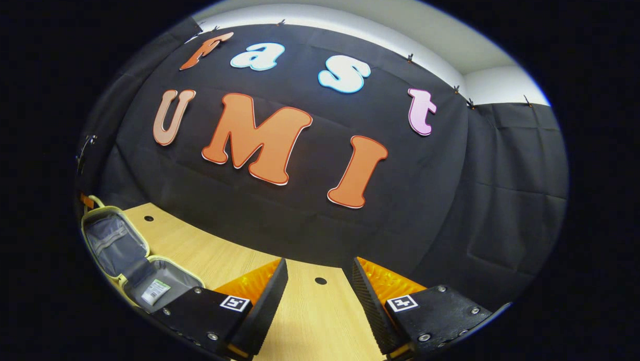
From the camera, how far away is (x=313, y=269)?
659 millimetres

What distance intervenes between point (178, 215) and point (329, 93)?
911 millimetres

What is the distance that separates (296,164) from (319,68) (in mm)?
461

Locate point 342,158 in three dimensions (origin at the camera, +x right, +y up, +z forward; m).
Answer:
(0.082, 0.093, 0.609)

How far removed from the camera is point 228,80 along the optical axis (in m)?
0.496

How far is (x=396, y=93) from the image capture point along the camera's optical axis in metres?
0.577

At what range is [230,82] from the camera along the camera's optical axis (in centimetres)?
50.0

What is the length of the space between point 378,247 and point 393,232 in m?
0.106

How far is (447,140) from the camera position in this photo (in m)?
0.638

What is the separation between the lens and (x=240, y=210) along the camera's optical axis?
23.80 inches

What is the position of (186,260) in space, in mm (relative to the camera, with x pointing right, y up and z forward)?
(-475, -316, 381)

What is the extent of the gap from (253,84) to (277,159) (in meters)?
0.367

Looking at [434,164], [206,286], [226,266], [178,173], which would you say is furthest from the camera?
[434,164]

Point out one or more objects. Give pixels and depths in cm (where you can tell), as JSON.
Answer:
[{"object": "suitcase", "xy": [113, 243]}, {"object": "labelled product", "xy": [154, 291]}, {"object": "table", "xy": [208, 257], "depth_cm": 46.6}]

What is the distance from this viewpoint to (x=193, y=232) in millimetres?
568

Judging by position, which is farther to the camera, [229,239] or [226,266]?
[229,239]

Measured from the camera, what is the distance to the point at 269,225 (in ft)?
2.063

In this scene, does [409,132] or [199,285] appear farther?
[409,132]
